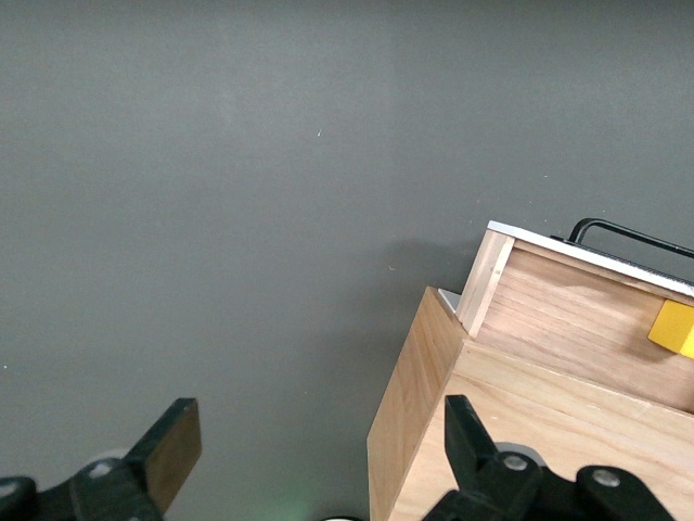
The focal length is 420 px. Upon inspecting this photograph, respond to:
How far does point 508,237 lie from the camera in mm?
398

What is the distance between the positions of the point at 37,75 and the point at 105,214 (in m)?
0.19

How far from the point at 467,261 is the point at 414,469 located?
0.28 metres

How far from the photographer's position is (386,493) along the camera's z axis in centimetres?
46.0

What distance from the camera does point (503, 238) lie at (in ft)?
1.34

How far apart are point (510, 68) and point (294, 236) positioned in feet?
1.15

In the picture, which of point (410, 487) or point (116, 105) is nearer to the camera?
point (410, 487)

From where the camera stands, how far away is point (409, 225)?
570mm

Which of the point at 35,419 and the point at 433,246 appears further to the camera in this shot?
the point at 35,419

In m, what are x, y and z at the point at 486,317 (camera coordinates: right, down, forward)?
(0.151, 0.058, 0.467)

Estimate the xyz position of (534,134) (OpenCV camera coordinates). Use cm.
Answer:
(23.9, -17.1, 54.4)

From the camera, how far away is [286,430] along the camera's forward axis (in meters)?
0.63

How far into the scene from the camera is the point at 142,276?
0.59 metres

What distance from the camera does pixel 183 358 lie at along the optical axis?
0.61m

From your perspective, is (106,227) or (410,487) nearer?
(410,487)

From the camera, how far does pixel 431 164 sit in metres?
0.55

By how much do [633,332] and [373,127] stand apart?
1.284 ft

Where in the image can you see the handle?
(629,232)
